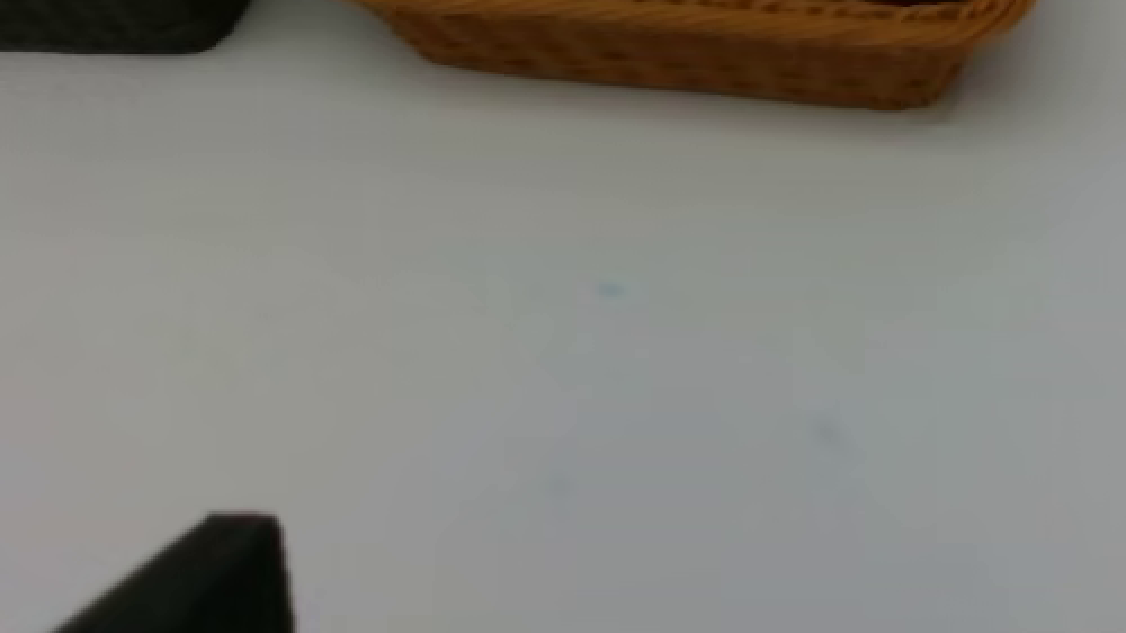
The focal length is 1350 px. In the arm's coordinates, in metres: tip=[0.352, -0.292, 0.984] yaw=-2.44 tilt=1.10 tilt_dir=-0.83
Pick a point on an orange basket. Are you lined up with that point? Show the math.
Orange basket: at (678, 41)
Where the gripper would land, going straight down: below the picture
Gap right in the picture ≈ -0.038 m
Gap up in the picture ≈ 0.352 m
Picture right, in the arm's axes = (cos(yaw), sin(yaw)) = (cos(-2.44), sin(-2.44)) = (-0.764, -0.645)
Picture up, in the arm's axes = (-sin(yaw), cos(yaw)) = (0.645, -0.764)
Move = gap right × picture right + gap up × picture up = -0.038 × (-0.764, -0.645) + 0.352 × (0.645, -0.764) = (0.256, -0.244) m
New position = tip + move = (0.352, -0.292) + (0.256, -0.244) = (0.608, -0.536) m
Distance to move = √(0.256² + (-0.244)²) = 0.354 m
Lined up (within 0.02 m)? 0.354 ≥ 0.02, so no
